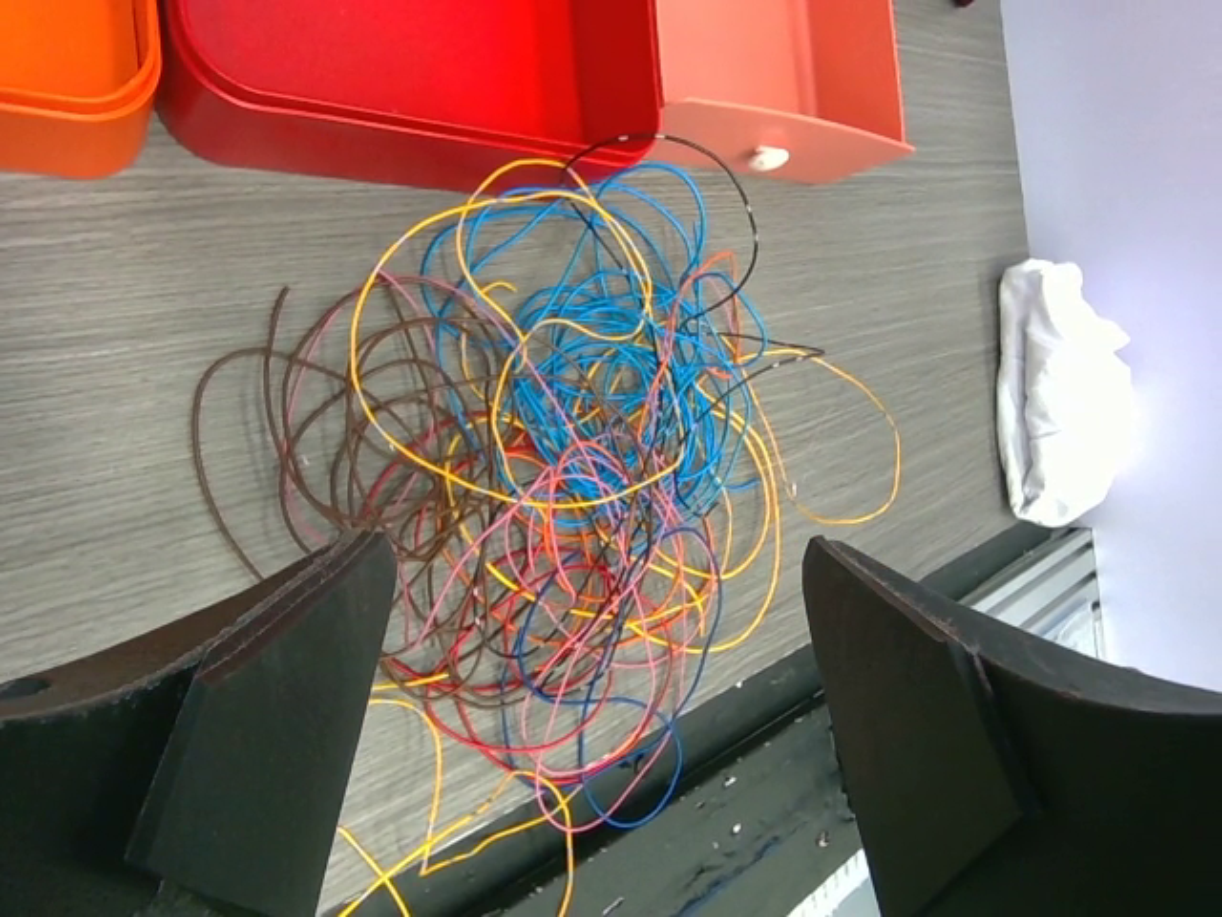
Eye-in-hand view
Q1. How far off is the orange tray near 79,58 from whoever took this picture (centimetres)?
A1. 24.5 cm

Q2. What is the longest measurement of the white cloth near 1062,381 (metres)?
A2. 0.209 m

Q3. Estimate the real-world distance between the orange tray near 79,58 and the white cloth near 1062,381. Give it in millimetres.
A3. 623 mm

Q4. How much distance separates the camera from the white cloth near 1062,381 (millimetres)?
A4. 575 mm

